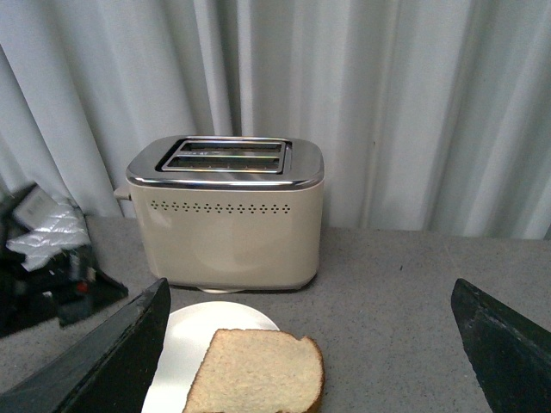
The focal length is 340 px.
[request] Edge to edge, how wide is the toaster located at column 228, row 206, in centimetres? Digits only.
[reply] 23.5
